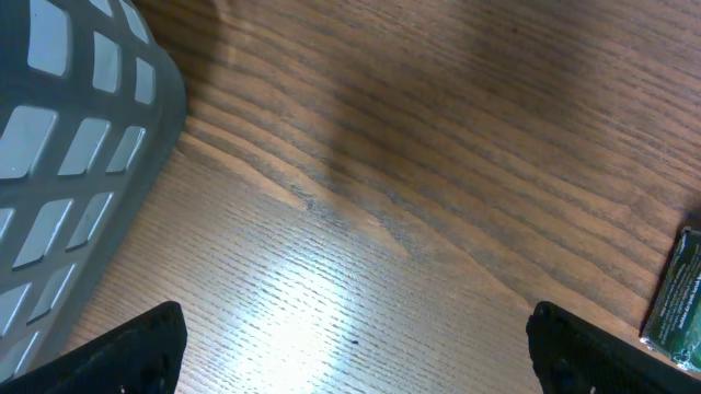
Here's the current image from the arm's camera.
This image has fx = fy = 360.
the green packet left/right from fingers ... right 15.4 cm
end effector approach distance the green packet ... 5.3 cm
